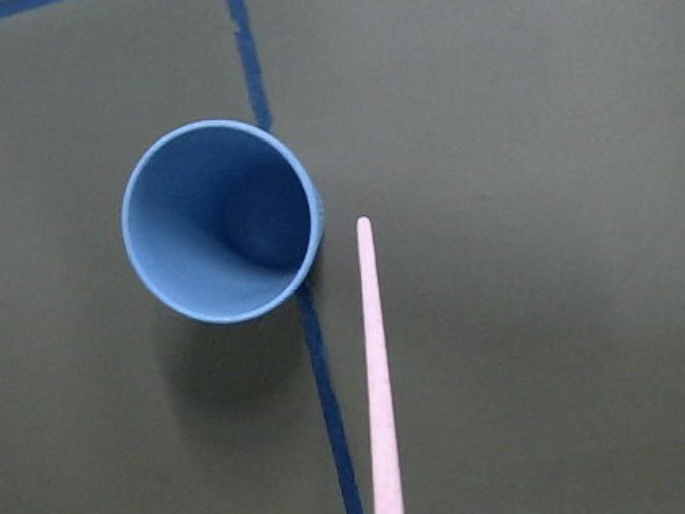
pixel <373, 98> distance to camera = 0.40 m.
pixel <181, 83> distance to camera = 0.41 m.
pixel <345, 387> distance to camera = 0.42 m.
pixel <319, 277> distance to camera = 0.41 m.
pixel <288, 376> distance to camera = 0.42 m.
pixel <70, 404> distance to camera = 0.44 m.
